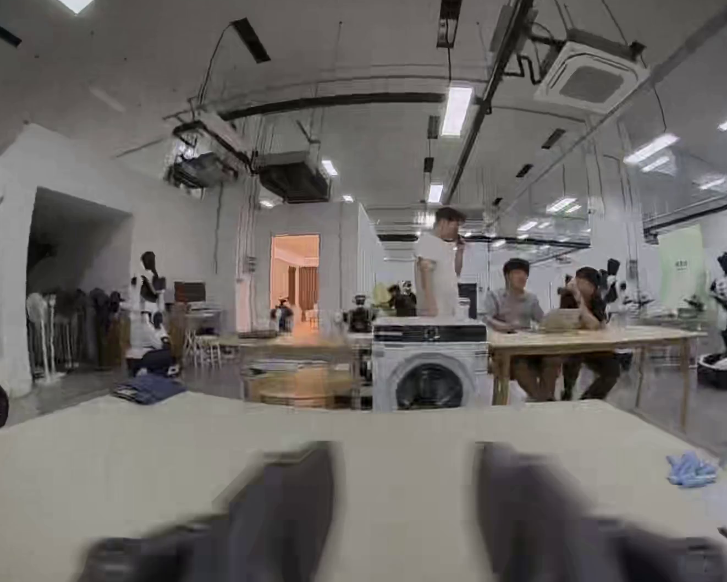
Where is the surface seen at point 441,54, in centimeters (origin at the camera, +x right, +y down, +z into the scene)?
(121.8, -418.6, 438.4)

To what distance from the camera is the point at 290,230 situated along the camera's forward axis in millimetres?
6721

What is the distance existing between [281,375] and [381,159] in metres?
8.13

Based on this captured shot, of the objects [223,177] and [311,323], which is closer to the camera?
[223,177]

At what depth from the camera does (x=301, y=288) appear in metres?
7.13

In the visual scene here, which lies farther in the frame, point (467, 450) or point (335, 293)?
point (335, 293)

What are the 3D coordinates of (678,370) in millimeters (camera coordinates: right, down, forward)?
(4254, 1040, 2659)

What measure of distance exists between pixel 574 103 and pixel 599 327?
2661 mm

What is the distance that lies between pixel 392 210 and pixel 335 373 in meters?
8.27

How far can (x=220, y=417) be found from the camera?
94.1 cm

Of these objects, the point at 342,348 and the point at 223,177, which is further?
the point at 223,177

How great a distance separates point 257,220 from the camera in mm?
6761

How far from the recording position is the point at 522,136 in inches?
266.37

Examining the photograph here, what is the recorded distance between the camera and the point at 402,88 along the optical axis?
17.140 feet

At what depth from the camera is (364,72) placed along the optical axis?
5022 mm

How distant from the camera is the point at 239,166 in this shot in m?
6.14

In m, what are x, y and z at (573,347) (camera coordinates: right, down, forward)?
(1.093, 0.289, 1.368)

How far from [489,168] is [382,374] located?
9.30 m

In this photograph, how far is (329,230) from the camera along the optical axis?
665.8cm

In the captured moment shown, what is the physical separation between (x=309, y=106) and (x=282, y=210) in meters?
3.21

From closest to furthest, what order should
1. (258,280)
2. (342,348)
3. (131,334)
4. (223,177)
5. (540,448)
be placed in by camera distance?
(540,448) < (342,348) < (131,334) < (223,177) < (258,280)

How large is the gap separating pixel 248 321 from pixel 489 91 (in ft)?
19.89

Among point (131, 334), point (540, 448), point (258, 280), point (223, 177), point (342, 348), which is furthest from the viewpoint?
point (258, 280)
